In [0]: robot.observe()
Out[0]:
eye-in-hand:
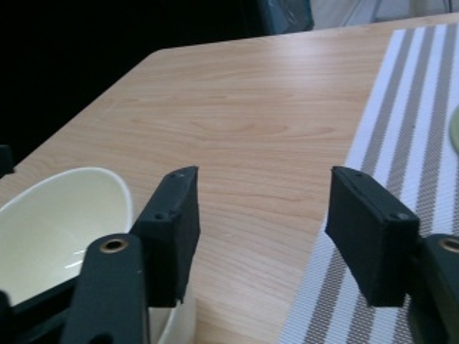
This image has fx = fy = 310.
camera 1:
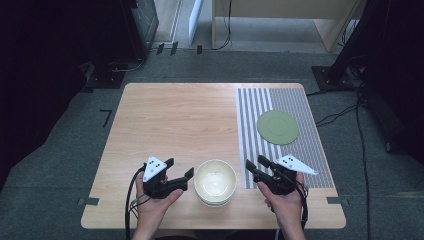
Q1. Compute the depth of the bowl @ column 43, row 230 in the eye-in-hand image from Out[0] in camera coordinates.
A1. approximately 19.3 cm

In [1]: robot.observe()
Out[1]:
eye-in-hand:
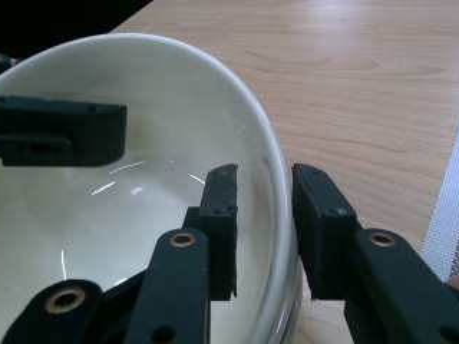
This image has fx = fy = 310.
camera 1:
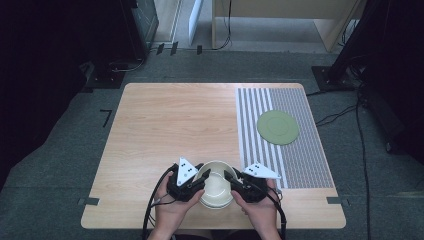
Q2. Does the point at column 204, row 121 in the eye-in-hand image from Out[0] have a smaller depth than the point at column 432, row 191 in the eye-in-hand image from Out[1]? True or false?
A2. false

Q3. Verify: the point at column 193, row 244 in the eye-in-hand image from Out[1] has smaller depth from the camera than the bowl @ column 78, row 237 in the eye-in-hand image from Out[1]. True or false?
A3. true

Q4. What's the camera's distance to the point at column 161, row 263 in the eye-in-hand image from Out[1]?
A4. approximately 6.1 cm

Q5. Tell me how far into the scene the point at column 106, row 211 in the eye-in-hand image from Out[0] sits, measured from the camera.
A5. approximately 18.9 cm

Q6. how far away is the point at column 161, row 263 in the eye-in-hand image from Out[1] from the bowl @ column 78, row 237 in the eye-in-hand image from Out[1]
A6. approximately 13.4 cm

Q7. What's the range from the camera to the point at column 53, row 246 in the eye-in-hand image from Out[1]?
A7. approximately 17.0 cm

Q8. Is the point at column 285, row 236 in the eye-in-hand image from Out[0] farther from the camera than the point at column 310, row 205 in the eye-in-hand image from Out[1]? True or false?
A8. true

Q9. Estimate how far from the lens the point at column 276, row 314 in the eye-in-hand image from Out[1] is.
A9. approximately 7.2 cm

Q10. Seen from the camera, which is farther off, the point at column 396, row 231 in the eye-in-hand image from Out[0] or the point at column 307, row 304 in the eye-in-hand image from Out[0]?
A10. the point at column 307, row 304 in the eye-in-hand image from Out[0]

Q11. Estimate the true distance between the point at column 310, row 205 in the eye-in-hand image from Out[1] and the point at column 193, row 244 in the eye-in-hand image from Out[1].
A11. approximately 3.2 cm

